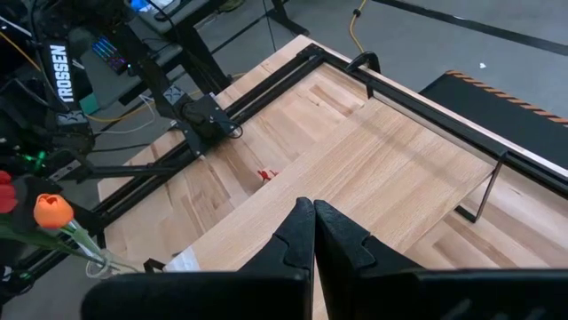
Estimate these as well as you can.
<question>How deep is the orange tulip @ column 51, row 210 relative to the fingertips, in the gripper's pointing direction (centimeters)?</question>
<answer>19.1 centimeters</answer>
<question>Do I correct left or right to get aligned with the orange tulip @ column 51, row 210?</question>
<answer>left</answer>
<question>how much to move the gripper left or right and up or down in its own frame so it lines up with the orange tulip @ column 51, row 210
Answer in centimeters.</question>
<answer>left 28.8 centimeters and down 11.5 centimeters</answer>
